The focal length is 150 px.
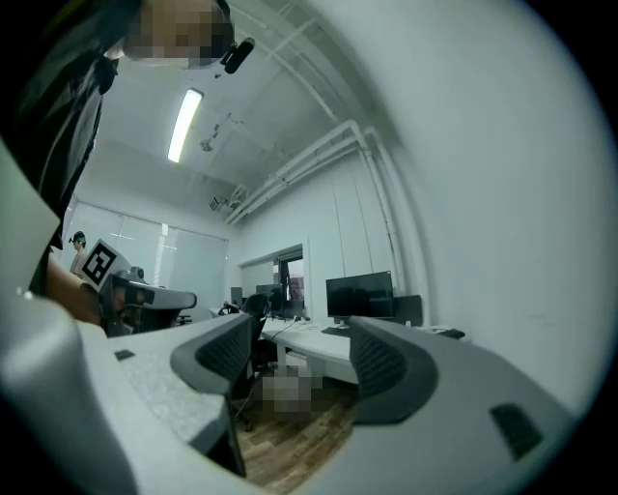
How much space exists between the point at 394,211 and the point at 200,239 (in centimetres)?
349.8

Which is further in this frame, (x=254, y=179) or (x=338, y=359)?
(x=254, y=179)

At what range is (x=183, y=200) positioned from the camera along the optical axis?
263.3 centimetres

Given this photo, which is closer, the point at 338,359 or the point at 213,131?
the point at 338,359

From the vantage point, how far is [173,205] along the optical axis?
2.45m

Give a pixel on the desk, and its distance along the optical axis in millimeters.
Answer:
(311,345), 863 millimeters

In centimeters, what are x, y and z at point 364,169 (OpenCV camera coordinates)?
(72.6, -93.3, 159.7)

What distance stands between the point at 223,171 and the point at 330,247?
2.89 metres

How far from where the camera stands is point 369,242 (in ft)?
4.65

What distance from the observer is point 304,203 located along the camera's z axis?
216.4cm

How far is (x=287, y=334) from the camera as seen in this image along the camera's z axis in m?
1.11

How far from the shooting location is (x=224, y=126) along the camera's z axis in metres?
1.86

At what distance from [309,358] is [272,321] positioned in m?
0.61

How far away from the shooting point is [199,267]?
8.735 feet

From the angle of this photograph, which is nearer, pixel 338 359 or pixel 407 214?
pixel 338 359

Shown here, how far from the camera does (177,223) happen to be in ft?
8.10

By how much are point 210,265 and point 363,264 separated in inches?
118.54

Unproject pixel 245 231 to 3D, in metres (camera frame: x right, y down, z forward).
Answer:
(-1.408, -0.345, 3.329)
